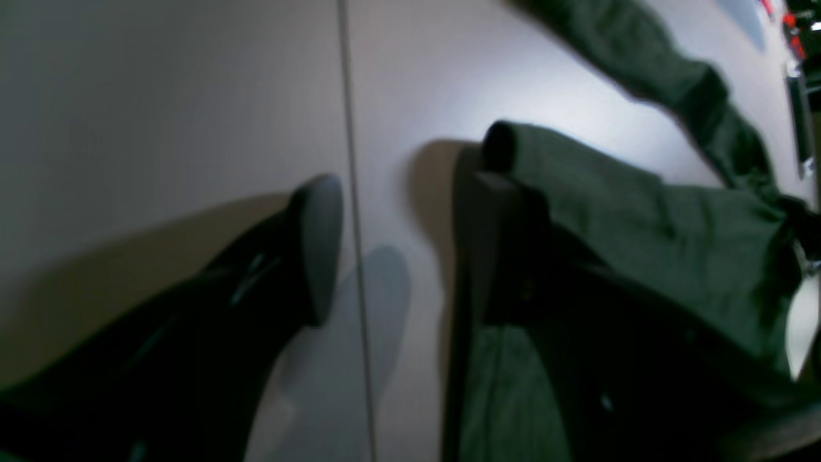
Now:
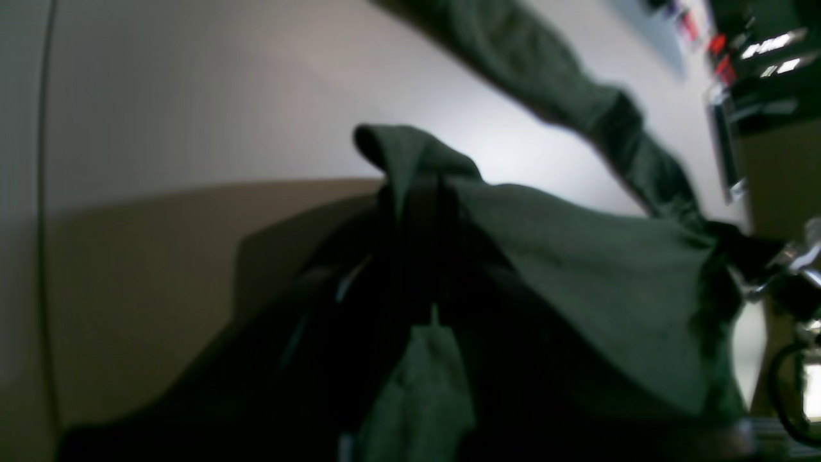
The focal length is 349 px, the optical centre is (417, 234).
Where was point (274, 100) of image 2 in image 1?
[456, 94]
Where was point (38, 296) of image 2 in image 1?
[352, 218]
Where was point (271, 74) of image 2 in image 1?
[454, 74]
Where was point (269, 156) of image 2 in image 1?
[453, 135]
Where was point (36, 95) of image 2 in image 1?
[345, 96]
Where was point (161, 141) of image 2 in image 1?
[400, 125]
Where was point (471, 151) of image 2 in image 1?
[581, 131]
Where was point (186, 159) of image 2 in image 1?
[411, 137]
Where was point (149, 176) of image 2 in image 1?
[395, 148]
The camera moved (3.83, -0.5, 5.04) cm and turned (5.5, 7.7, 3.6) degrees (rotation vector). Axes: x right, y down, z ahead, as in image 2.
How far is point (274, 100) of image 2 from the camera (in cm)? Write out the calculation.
In image 1: (456, 94)
Lens distortion: small
Without the rotation = (456, 94) rotated by (-5.5, -7.7, -3.6) degrees = (401, 131)
Parallax in x = 401 − 274 = 127 px
Pixels from centre = 401 − 417 = -16 px
Depth = (focal length × move right − pixels from centre × move ahead) ÷ parallax = (349 × 3.83 − (-16) × 5.04) ÷ 127 = (1336.67 − (-80.64)) ÷ 127 = 1417.31 ÷ 127 = 11.2 cm
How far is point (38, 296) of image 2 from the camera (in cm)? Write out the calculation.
In image 1: (352, 218)
Lens distortion: too large to triangulate
Depth ≈ 7.0 cm
